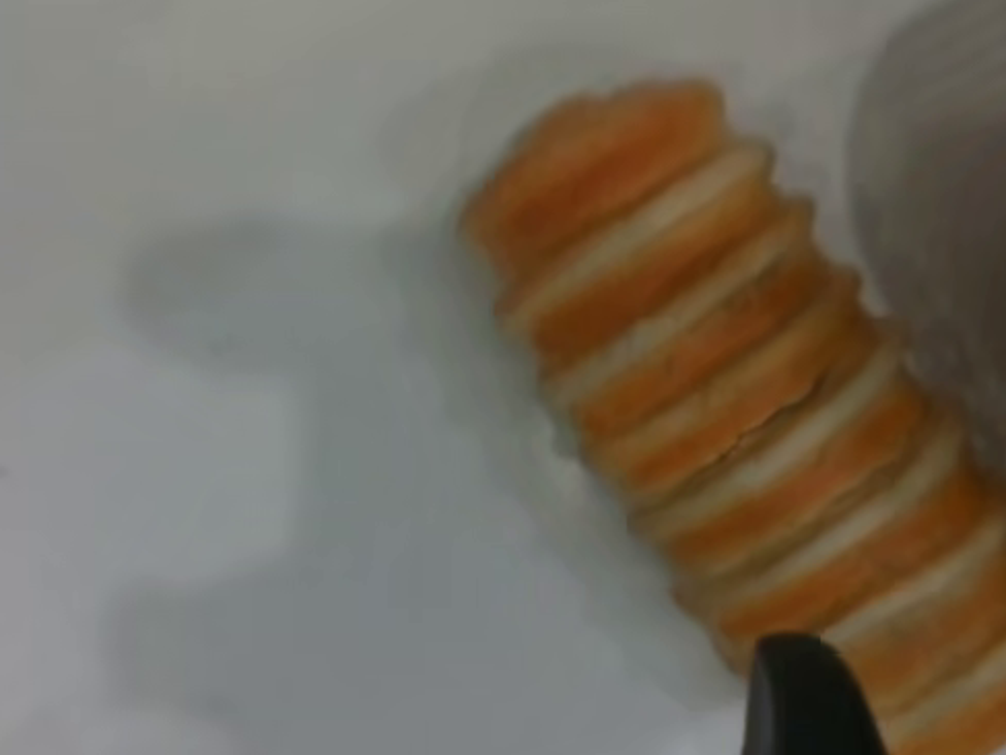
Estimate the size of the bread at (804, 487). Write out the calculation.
Actual size ≈ 14.4 cm
Endpoints: (543, 121), (991, 749)
Apparent size = √((991 − 543)² + (749 − 121)²) = 771 px
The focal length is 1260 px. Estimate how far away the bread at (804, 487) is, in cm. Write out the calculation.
Distance = focal length × actual size ÷ apparent size = 1260 × 14.4 ÷ 771 = 23.5 cm
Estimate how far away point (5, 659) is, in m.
0.259
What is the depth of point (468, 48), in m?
0.263
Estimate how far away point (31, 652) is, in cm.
26.0
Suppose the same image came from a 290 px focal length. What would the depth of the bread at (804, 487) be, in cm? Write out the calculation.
Distance = focal length × actual size ÷ apparent size = 290 × 14.4 ÷ 771 = 5.4 cm
